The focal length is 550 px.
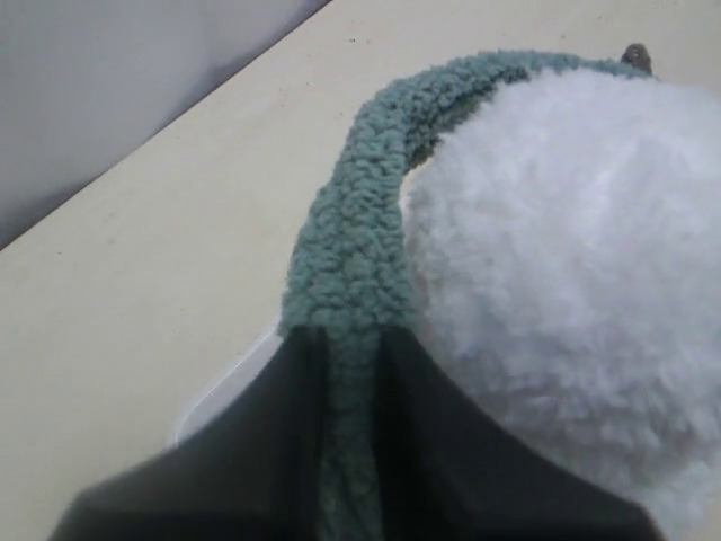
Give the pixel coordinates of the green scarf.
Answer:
(350,247)

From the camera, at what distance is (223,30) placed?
0.39m

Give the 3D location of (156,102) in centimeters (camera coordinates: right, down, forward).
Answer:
(-13.4, -9.5, 37.1)

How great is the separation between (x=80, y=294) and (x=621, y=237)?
0.29 m

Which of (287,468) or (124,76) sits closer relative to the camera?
(287,468)

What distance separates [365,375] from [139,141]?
12.51 inches

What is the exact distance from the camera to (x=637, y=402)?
12.5 cm

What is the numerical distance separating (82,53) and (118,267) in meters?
0.12

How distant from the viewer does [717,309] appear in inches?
4.78

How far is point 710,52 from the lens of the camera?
397mm

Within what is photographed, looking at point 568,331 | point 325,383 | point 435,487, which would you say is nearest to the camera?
point 435,487

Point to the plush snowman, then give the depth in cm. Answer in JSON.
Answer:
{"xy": [563, 281], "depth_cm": 12.8}

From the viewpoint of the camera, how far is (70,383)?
0.950 feet

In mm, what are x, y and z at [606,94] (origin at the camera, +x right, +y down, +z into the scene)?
(66, -40, 149)

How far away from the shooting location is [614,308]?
12.6 centimetres

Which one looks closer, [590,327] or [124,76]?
[590,327]

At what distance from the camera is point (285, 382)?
0.292 ft

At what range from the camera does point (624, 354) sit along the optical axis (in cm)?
12.5
